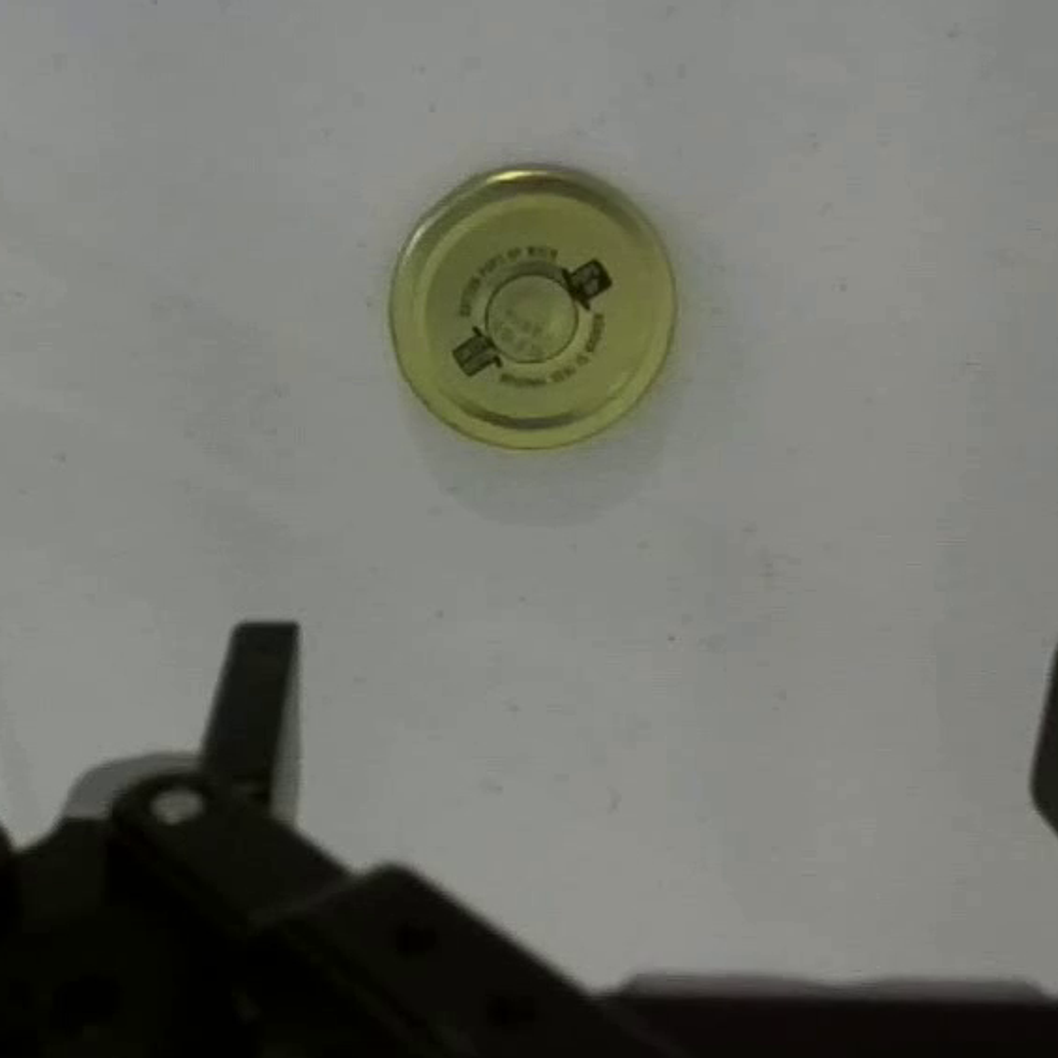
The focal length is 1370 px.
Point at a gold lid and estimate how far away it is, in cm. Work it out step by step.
Position in the image: (530, 276)
Edge pixels: (392, 308), (675, 308)
Size in the image = 675 − 392 = 283 px
Actual size ≈ 6.4 cm
Depth = focal length × actual size / size in the image = 1370 × 6.4 / 283 = 31.0 cm
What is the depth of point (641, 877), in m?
0.39
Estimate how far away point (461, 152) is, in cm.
30.7
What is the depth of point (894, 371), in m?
0.32
